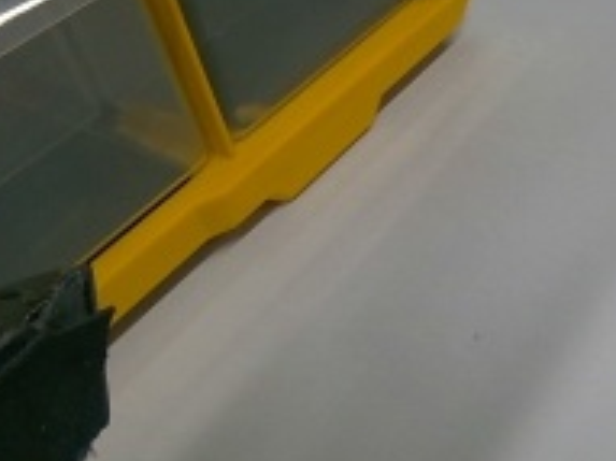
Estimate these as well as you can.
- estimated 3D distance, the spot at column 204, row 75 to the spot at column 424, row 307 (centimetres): 10
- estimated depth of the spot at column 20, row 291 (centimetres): 9
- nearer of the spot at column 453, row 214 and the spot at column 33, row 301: spot at column 33, row 301
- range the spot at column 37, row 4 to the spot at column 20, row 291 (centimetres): 10
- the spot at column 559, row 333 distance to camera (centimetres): 19
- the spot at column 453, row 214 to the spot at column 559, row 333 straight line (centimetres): 6
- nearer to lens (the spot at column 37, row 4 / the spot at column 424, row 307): spot at column 37, row 4
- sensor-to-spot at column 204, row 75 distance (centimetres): 22
